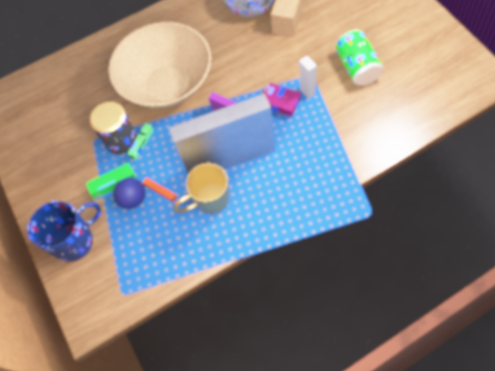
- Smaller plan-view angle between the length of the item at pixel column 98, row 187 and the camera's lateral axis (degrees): 27
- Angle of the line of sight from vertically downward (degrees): 25
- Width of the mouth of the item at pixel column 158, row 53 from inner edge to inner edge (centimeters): 22
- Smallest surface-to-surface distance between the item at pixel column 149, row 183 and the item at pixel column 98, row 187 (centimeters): 2
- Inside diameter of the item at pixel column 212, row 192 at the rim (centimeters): 8
